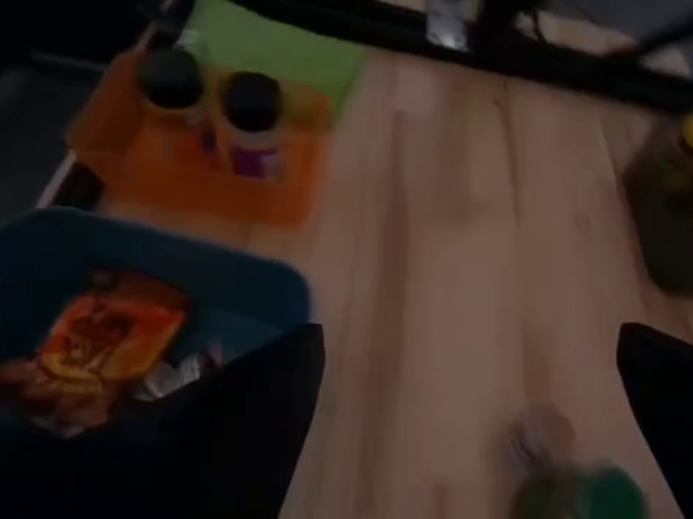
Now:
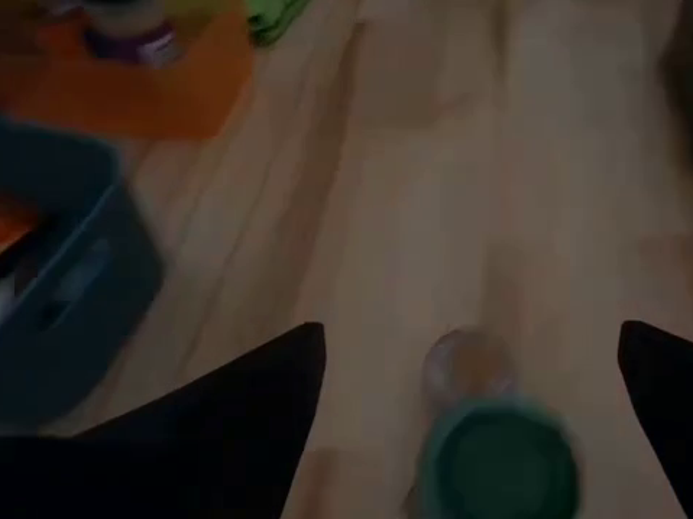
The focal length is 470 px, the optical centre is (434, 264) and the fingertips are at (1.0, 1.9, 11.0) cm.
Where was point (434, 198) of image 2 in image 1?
[485, 289]
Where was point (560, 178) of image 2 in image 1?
[565, 276]
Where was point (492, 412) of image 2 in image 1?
[607, 480]
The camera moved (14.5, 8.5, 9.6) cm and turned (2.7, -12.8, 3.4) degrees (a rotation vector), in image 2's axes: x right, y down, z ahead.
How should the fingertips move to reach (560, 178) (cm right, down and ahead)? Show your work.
Same point in image 1: (565, 276)
Lens distortion: small
Corrected for the turn = (565, 276) rotated by (-2.7, 12.8, -3.4) degrees = (689, 289)
Disparity in x = 689 - 560 = 129 px
Pixels from centre = 689 - 434 = 255 px
Depth = (focal length · move right - pixels from centre · move ahead) / disparity = (470 · 14.5 - 255 · 9.6) / 129 = (6815 - 2448) / 129 = 4367 / 129 = 33.9 cm
Right of the camera = (x - centre x) · depth / focal length = (560 - 434) · 33.9 / 470 = 9.1 cm
Down from the camera = (y - centre y) · depth / focal length = (178 - 264) · 33.9 / 470 = -6.2 cm
Offset = (right, down, depth) - fingertips = (9.1, -6.2, 33.9) - (1.0, 1.9, 11.0) = (8.1, -8.1, 22.9) cm
Between the fingers? no
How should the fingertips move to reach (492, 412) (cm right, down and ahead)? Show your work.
Same point in image 1: (607, 480)
Lens distortion: small
Corrected for the turn = (607, 480) rotated by (-2.7, 12.8, -3.4) degrees = (762, 521)
Disparity in x = 762 - 492 = 270 px
Pixels from centre = 762 - 434 = 328 px
Depth = (focal length · move right - pixels from centre · move ahead) / disparity = (470 · 14.5 - 328 · 9.6) / 270 = (6815 - 3148.8) / 270 = 3666.2 / 270 = 13.6 cm
Right of the camera = (x - centre x) · depth / focal length = (492 - 434) · 13.6 / 470 = 1.7 cm
Down from the camera = (y - centre y) · depth / focal length = (412 - 264) · 13.6 / 470 = 4.3 cm
Offset = (right, down, depth) - fingertips = (1.7, 4.3, 13.6) - (1.0, 1.9, 11.0) = (0.7, 2.4, 2.6) cm
Between the fingers? no
